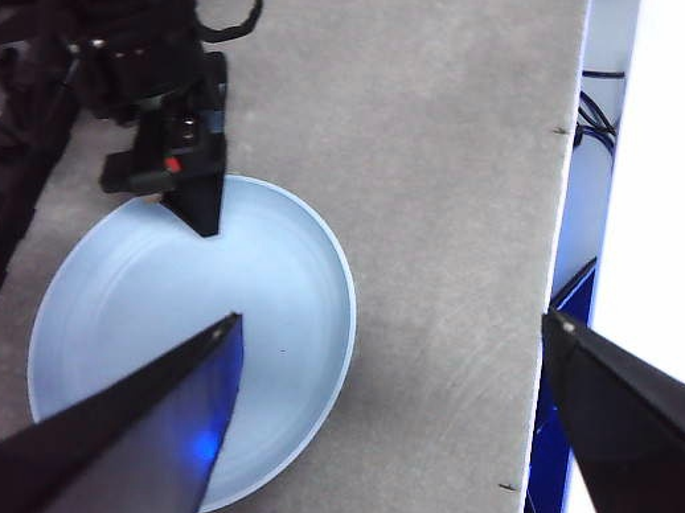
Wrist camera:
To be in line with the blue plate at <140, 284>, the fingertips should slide 166 millimetres to the left.
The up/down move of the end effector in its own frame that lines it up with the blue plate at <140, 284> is 113 millimetres down.
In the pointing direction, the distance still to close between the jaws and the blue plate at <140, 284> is 238 millimetres.
